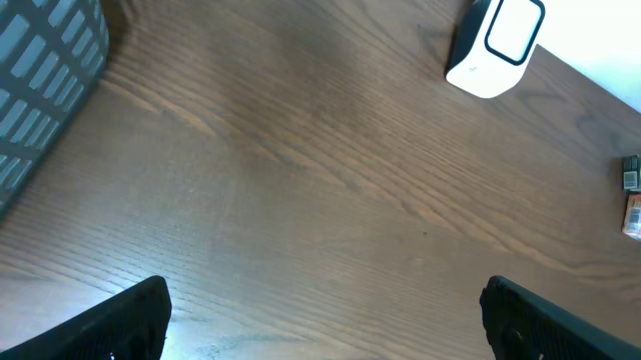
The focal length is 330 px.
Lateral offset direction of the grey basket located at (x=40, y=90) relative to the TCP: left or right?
left
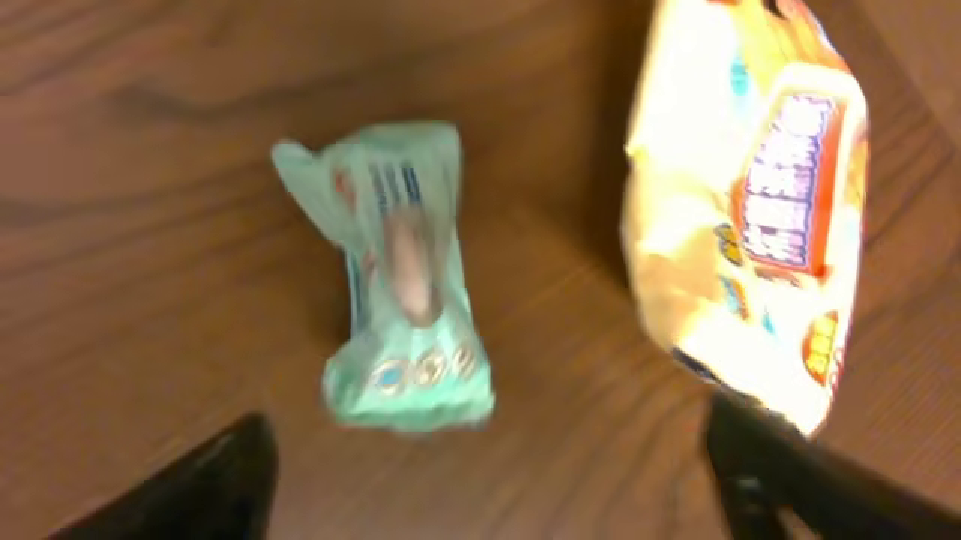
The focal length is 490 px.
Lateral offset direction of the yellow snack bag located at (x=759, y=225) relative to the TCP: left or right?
right
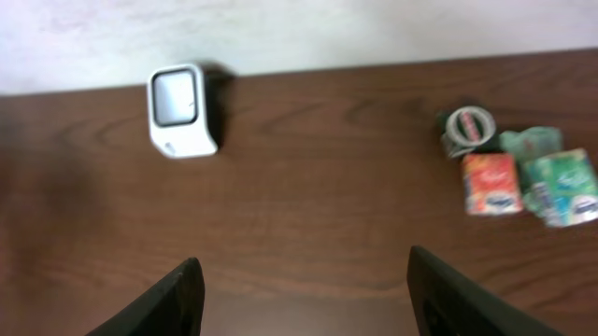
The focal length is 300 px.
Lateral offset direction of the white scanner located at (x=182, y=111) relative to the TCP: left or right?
left
